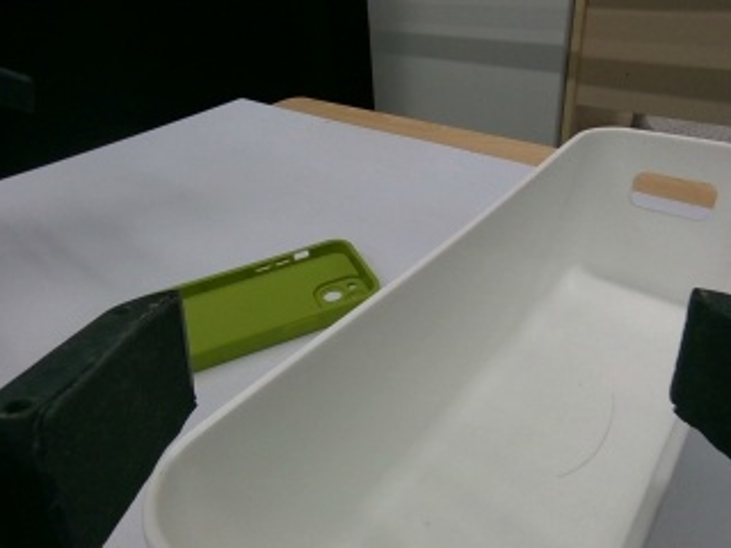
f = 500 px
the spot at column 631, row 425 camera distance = 21.8 cm
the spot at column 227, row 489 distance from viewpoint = 14.2 cm
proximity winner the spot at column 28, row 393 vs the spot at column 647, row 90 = the spot at column 28, row 393
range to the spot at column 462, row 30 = 152.1 cm
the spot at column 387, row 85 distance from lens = 182.1 cm
